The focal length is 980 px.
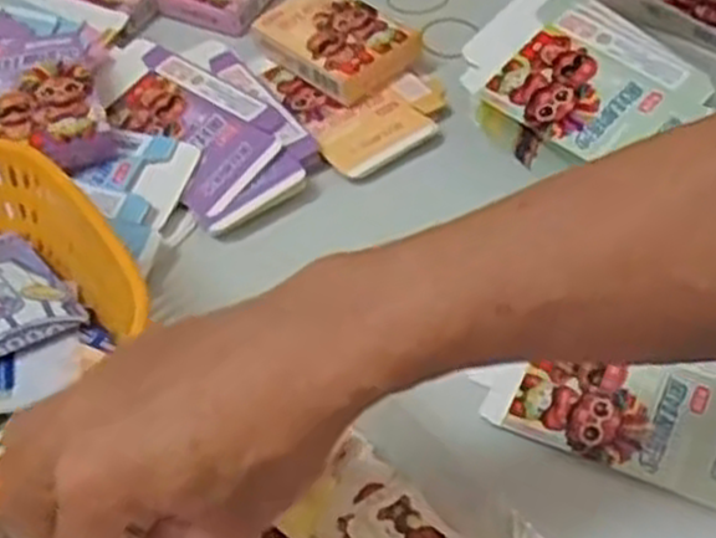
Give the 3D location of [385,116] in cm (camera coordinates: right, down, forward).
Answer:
(1.8, -9.6, 61.9)

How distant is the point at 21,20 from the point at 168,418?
44.6 cm

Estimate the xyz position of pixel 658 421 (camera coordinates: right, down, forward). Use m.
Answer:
(0.142, 0.072, 0.459)

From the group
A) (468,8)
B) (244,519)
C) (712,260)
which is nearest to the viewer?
(712,260)

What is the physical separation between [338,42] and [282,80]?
0.155 feet

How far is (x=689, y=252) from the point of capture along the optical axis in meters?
0.289

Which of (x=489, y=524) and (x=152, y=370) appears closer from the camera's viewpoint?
(x=152, y=370)

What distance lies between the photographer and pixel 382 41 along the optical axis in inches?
24.81

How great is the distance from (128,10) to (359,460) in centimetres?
39.8

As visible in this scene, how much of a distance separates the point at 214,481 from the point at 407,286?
0.087m

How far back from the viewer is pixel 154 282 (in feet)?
1.808

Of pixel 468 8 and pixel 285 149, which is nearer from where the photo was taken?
pixel 285 149

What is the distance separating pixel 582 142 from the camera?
0.533m

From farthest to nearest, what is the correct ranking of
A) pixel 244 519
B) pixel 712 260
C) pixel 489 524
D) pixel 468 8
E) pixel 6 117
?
pixel 468 8, pixel 6 117, pixel 489 524, pixel 244 519, pixel 712 260

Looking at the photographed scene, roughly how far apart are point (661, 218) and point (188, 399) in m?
0.157

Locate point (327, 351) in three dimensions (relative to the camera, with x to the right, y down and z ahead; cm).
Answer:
(-1.0, 2.6, 30.9)

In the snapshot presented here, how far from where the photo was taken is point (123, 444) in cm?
31.4

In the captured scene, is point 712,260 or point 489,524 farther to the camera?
point 489,524

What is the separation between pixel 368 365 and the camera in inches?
12.07

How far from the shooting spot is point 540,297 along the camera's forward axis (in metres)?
0.298

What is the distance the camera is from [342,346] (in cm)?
30.8

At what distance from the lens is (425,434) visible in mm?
463

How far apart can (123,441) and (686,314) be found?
0.182 m
